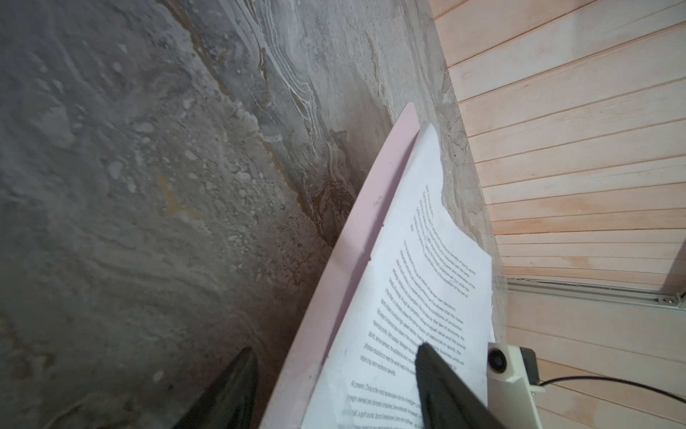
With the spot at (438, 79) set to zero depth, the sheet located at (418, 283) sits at -145 mm.
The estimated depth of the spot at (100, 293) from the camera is 75 mm.
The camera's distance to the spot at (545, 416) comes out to 664 mm.
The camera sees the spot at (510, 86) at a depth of 387 mm.
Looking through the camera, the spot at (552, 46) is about 334 mm away.
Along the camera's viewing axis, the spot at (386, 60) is 218 mm out.
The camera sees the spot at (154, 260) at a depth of 86 mm.
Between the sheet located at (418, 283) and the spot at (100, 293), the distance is 173 mm.
